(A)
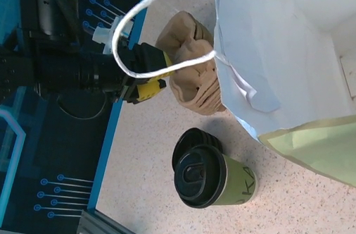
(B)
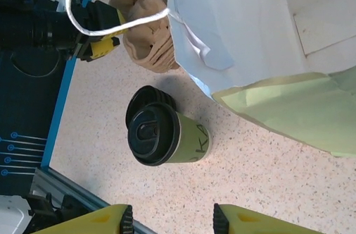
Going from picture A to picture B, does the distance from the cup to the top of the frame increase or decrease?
decrease
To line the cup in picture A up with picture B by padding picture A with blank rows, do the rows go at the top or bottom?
bottom
